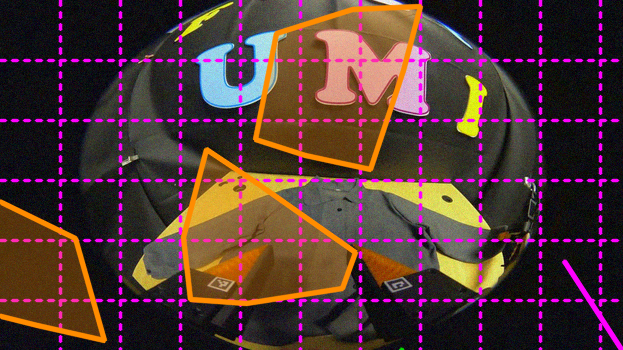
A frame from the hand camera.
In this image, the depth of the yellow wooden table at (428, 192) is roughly 480 millimeters.
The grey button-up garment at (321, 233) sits 359 millimeters from the camera.
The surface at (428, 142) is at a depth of 406 millimeters.
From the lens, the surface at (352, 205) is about 457 millimeters away.
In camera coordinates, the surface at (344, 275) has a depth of 233 millimeters.
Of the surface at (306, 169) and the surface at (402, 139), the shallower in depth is the surface at (402, 139).
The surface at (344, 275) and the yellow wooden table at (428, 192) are 488 millimeters apart.
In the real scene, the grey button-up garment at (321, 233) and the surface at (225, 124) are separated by 520 millimeters, point to point.
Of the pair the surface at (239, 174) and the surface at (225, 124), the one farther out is the surface at (239, 174).
